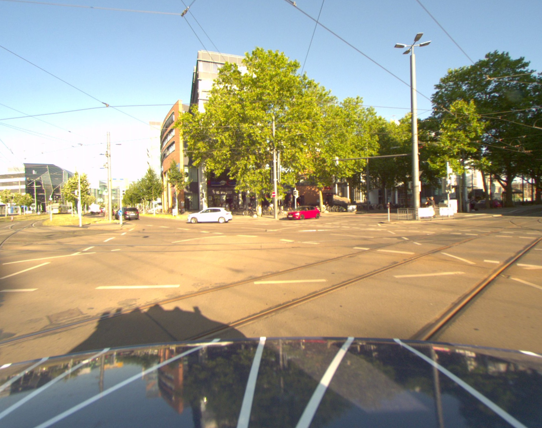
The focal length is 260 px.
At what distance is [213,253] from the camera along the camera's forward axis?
29.8 feet

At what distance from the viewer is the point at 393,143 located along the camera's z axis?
46.5 m

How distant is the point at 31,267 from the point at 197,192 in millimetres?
50062

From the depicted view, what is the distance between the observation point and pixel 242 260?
776 centimetres

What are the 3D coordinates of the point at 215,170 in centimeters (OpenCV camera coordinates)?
(-757, -592, 3455)

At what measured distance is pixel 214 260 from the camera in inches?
308

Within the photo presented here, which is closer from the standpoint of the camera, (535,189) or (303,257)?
(303,257)

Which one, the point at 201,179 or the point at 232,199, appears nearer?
the point at 201,179

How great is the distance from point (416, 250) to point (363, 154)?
109ft

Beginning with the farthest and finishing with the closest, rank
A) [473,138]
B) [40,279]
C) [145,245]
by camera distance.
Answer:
1. [473,138]
2. [145,245]
3. [40,279]

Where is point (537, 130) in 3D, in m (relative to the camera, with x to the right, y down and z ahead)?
(35.41, -11.17, 35.56)

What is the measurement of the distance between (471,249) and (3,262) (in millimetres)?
15515

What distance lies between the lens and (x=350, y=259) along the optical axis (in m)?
7.92

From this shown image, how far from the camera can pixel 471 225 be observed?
18049mm

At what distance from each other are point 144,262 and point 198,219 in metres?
15.8

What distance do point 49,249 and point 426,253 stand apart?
1417 centimetres

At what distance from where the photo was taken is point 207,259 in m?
8.08

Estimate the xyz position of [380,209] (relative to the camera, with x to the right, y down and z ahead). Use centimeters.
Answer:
(2093, -88, 5060)

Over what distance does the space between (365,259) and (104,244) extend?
36.2 feet

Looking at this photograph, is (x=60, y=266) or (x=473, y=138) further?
(x=473, y=138)

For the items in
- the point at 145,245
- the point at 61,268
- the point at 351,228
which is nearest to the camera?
the point at 61,268

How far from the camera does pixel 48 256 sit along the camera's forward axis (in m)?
8.99

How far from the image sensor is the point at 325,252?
9114 mm
